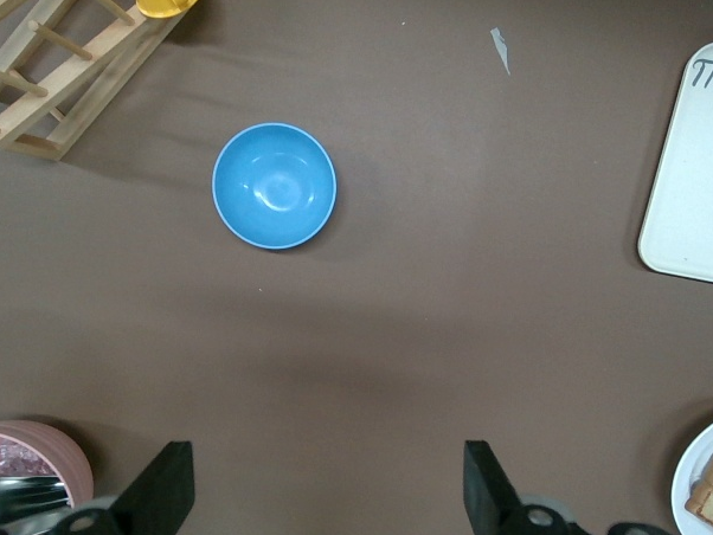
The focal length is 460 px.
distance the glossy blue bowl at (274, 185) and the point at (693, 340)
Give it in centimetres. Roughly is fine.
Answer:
approximately 55 cm
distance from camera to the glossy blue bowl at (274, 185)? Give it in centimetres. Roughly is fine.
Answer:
approximately 54 cm
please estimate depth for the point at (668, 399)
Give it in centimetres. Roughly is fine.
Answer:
approximately 57 cm
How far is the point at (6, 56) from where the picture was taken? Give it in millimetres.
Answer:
approximately 525 mm
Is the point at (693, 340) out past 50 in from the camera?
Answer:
no
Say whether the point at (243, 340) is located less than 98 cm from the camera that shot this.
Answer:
yes
